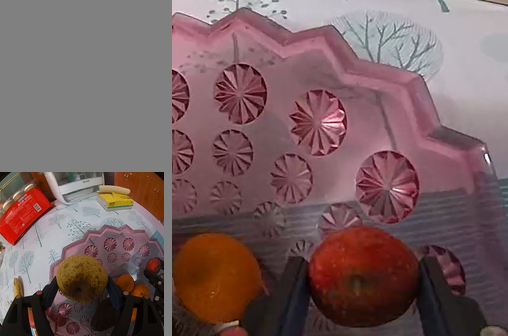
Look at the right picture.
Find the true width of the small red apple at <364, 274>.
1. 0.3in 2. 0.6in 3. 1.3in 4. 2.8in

3.

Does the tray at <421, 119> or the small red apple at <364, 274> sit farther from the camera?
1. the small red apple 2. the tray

2.

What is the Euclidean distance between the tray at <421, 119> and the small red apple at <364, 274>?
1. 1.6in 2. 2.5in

2.

